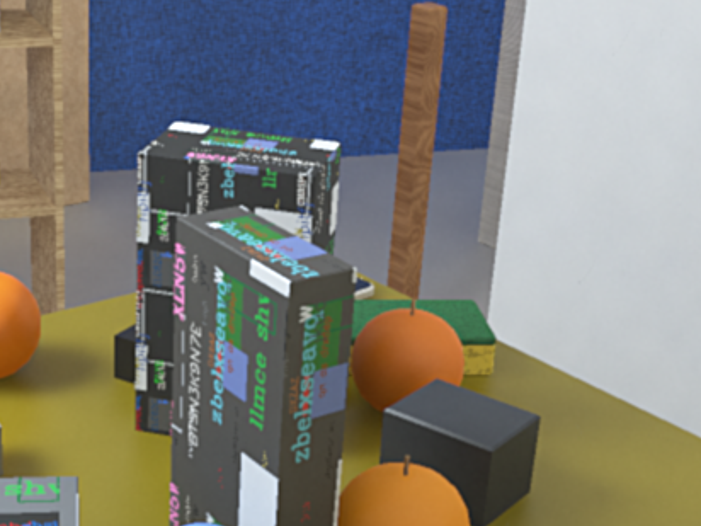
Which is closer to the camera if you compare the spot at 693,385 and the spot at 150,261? spot at 150,261
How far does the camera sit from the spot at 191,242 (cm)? 68.1
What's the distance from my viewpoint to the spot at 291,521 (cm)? 67.1
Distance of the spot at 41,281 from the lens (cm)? 265.0
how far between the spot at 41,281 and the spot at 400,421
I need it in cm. 195.5
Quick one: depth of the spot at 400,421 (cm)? 78.9
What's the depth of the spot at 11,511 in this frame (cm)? 68.8
